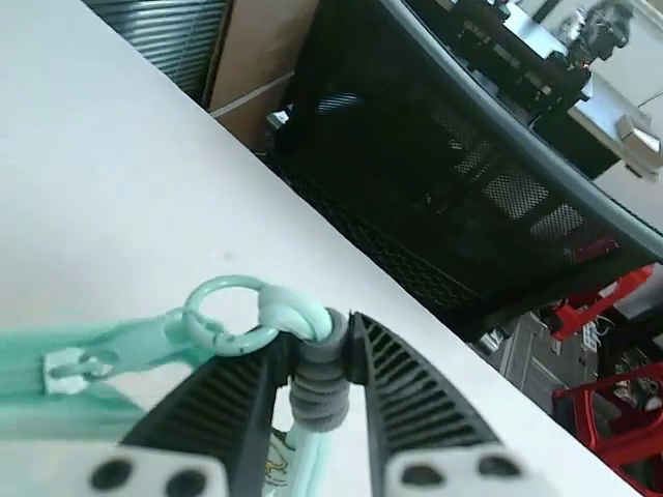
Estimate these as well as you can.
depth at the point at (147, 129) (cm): 44.5
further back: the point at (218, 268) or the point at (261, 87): point at (261, 87)
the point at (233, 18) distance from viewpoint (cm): 114.5
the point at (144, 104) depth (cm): 46.3
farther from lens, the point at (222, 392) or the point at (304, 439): point at (304, 439)
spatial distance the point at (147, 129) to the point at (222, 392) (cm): 40.7
